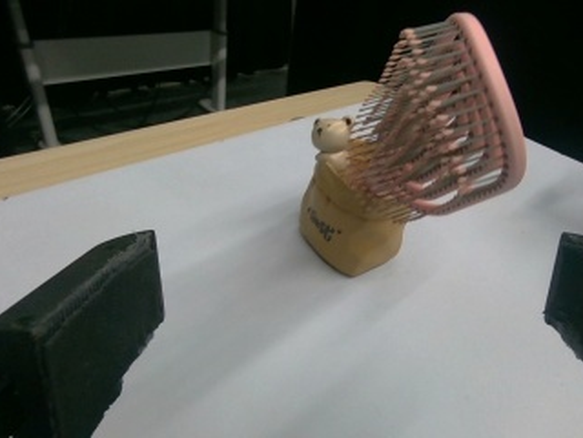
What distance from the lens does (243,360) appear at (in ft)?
0.779

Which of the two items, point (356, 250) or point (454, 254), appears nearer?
point (356, 250)

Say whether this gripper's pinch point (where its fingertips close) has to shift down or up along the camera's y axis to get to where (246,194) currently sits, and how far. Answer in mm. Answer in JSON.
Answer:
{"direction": "up", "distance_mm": 30}

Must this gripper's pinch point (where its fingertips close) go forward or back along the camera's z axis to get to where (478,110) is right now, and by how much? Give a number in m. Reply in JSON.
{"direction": "forward", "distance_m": 0.023}

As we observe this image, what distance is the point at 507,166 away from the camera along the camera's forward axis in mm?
141

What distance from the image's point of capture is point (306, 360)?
24.2cm

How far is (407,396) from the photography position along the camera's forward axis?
230mm

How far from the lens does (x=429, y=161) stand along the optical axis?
16.3cm

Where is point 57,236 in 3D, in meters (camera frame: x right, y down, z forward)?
(-0.169, 0.013, 0.298)

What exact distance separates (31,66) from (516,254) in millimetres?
1570

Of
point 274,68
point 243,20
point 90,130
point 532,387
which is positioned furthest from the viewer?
point 274,68

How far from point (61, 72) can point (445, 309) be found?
163.7 centimetres

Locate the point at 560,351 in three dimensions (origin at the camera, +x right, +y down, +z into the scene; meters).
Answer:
(0.193, 0.095, 0.269)

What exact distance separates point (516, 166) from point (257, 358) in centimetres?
17.7

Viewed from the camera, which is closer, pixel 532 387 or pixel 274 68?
pixel 532 387

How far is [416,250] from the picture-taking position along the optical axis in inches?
13.18

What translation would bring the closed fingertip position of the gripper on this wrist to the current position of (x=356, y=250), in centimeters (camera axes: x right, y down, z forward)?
(2.9, 1.5, 16.9)

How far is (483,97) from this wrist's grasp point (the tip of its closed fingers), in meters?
0.073

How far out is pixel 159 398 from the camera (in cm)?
21.4

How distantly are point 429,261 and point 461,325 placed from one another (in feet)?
0.210

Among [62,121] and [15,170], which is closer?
[15,170]

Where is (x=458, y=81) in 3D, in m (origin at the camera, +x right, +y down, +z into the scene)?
(0.060, -0.049, 0.137)

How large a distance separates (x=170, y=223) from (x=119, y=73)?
5.071ft

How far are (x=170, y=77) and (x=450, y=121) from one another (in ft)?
7.437

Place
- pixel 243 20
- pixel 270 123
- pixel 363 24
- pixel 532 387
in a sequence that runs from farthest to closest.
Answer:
pixel 243 20 → pixel 363 24 → pixel 270 123 → pixel 532 387

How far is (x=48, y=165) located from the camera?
0.401 metres

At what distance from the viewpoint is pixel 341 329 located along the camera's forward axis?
26.2 cm
